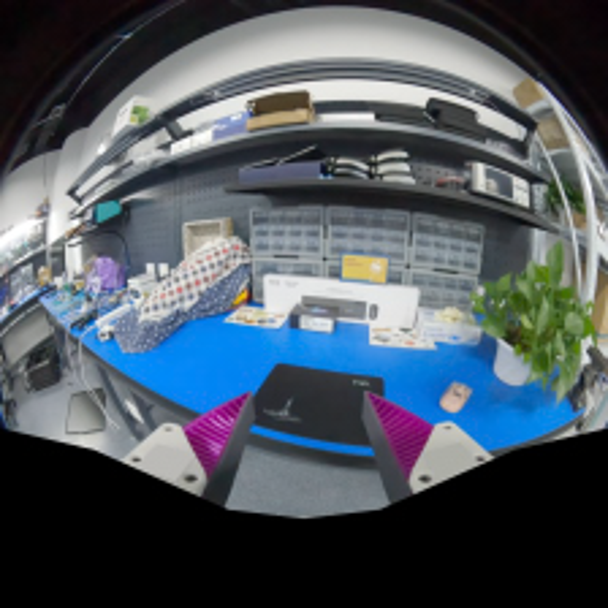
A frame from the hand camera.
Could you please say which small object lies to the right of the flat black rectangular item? A small pinkish object that looks like a computer mouse lies to the right of it.
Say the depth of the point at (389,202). 83.8 centimeters
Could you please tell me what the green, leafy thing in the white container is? A potted plant
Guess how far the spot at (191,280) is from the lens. 78.3 centimeters
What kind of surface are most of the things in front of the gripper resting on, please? They are resting on a blue workbench top.
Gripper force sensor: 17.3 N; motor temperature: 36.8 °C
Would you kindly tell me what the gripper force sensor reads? The gripper force sensor reads 17.3 N.
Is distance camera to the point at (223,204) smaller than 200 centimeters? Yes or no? yes
